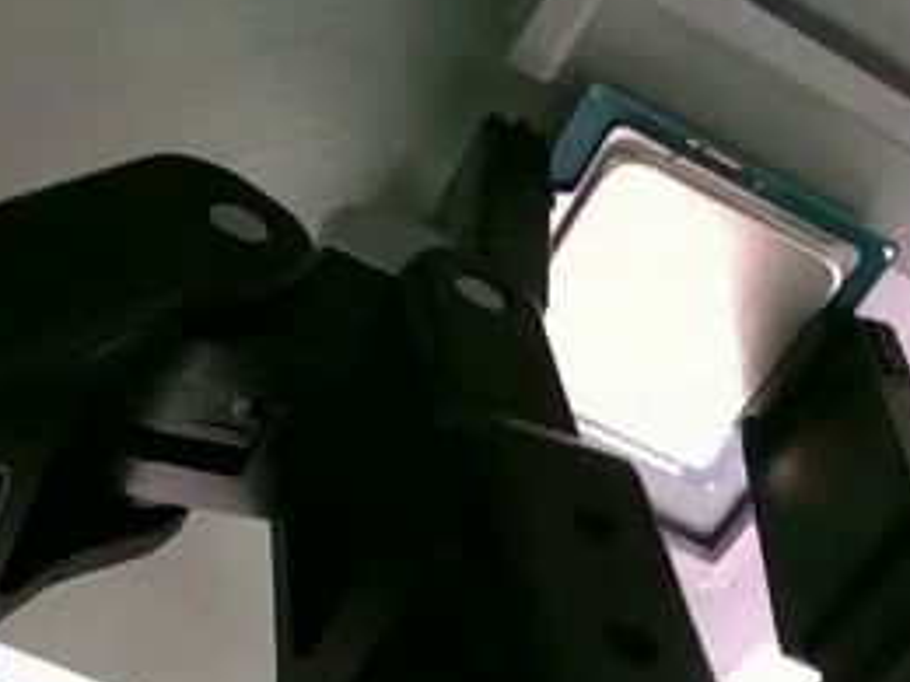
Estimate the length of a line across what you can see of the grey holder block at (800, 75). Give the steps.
Actual size ≈ 1.6 cm
Edge pixels: (752, 163), (829, 25)
Size in pixels = √((829 − 752)² + (163 − 25)²) = 158 px
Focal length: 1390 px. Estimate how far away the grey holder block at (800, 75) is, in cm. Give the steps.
Distance = focal length × actual size / size in pixels = 1390 × 1.6 / 158 = 14.1 cm
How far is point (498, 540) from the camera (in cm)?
8.5
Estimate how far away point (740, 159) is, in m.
0.146
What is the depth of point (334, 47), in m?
0.151
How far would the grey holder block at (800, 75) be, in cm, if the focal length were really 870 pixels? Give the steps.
Distance = focal length × actual size / size in pixels = 870 × 1.6 / 158 = 8.8 cm
